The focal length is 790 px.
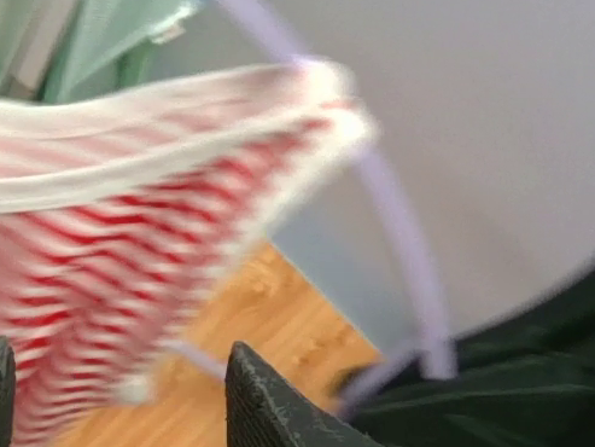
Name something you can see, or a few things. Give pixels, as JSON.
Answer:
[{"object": "hanger", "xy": [401, 216]}]

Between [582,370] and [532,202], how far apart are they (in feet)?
1.427

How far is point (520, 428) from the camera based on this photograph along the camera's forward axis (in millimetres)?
294

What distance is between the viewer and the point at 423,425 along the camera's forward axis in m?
0.294

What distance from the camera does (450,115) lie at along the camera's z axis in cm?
71.0

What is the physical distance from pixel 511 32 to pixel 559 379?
426 millimetres

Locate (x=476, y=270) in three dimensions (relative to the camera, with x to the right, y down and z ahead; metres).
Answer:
(0.155, 0.043, 0.760)

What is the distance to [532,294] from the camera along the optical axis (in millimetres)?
745

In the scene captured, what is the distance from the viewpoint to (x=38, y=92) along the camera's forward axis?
0.625 m

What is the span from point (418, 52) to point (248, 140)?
516 millimetres

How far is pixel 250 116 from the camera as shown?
21.6 cm

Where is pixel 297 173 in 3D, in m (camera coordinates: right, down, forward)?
(-0.001, -0.014, 0.223)

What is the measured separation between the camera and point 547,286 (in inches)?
28.87

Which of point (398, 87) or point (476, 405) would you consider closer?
point (476, 405)

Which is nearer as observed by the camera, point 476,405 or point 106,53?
point 476,405

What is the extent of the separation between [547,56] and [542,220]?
0.449 ft

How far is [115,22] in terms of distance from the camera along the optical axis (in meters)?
0.678
